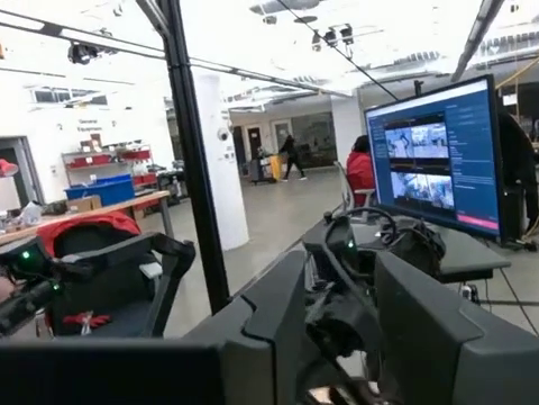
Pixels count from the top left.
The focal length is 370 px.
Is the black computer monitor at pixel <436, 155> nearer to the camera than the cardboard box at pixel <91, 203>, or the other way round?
The black computer monitor, I think.
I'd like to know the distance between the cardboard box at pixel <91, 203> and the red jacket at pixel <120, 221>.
Straight line: 138.9 centimetres.
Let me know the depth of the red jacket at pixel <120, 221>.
I'd say 215.5 centimetres.
